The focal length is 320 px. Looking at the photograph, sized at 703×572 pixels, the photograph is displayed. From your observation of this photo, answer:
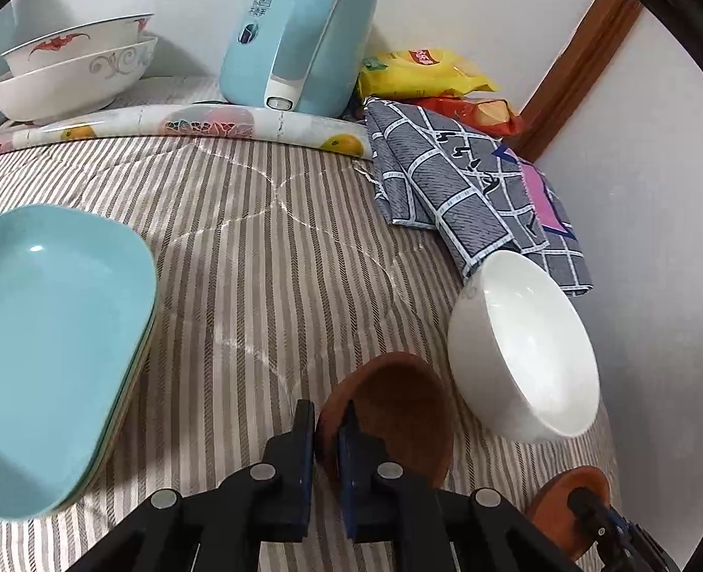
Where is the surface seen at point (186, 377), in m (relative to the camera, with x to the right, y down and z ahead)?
(-0.077, 0.041, 0.129)

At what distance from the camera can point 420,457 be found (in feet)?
0.402

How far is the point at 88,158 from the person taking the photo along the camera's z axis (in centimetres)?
18.2

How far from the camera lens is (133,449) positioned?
0.327 feet

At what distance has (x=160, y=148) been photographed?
0.213 meters

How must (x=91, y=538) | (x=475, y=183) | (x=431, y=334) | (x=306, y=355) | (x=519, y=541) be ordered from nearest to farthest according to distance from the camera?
(x=519, y=541) → (x=91, y=538) → (x=306, y=355) → (x=431, y=334) → (x=475, y=183)

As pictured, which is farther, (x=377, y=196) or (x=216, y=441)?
(x=377, y=196)

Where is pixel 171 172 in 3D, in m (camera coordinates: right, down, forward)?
(-0.131, -0.090, 0.202)

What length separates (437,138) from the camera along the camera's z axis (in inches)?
10.57

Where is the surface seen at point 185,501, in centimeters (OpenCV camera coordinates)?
(-3.9, 5.0, 5.5)

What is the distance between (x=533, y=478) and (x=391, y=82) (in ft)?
1.332

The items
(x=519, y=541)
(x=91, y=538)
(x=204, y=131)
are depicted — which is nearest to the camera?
(x=519, y=541)

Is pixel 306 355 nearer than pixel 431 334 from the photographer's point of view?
Yes

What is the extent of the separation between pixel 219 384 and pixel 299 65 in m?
0.244

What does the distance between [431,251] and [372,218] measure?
2.13 inches

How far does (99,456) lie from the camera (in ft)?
0.220

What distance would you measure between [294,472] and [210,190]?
197mm

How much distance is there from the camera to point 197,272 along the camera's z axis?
163 millimetres

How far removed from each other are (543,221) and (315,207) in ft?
0.843

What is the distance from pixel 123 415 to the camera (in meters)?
0.083

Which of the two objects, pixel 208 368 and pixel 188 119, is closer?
pixel 208 368

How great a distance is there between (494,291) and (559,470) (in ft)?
0.517

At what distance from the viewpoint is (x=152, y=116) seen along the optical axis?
202mm
